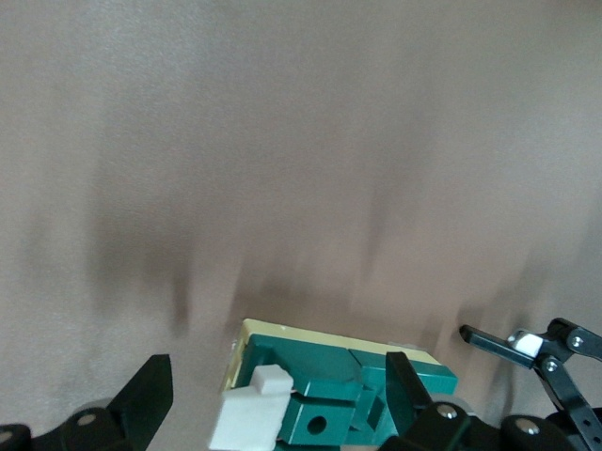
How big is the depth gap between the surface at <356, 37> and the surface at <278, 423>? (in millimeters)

35

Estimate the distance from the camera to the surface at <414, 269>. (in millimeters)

205

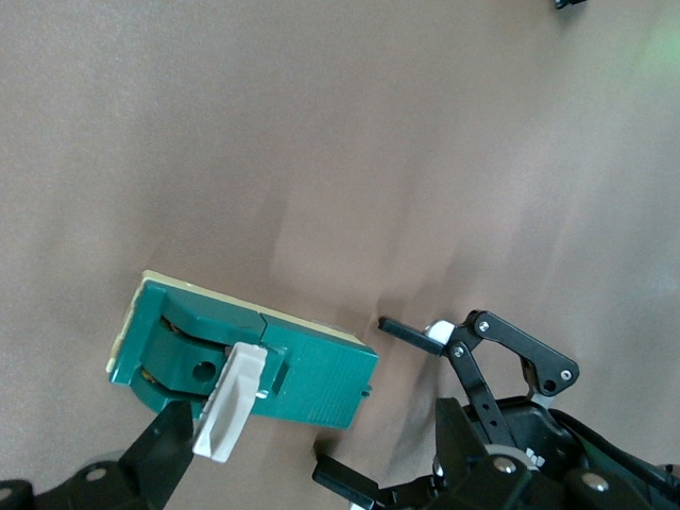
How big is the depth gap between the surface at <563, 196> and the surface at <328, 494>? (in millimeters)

51

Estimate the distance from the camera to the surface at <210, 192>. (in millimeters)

188

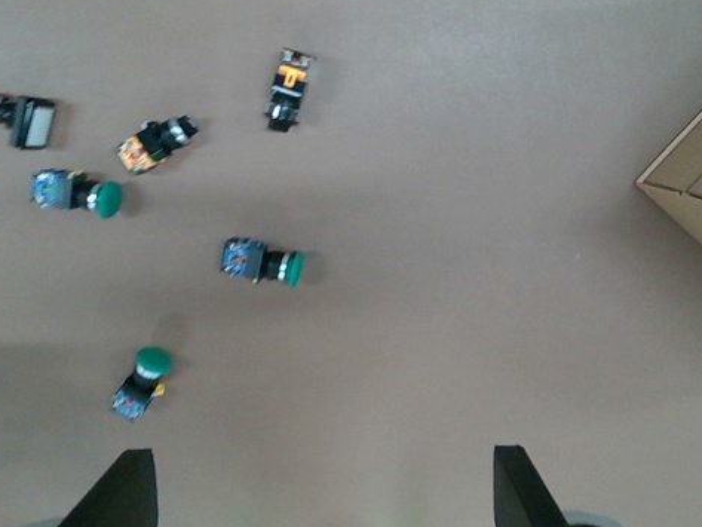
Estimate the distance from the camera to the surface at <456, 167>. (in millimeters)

576

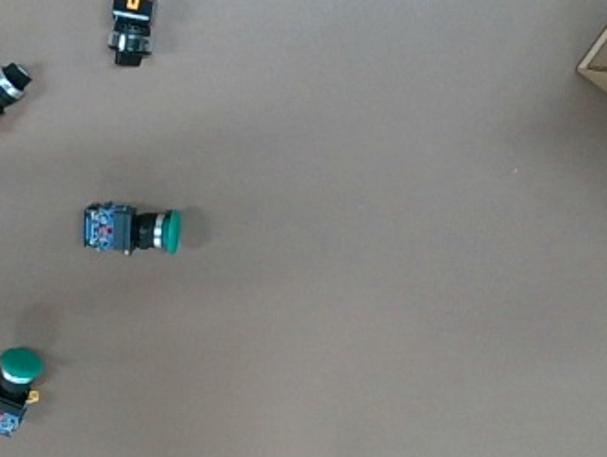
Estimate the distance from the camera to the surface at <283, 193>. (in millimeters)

610

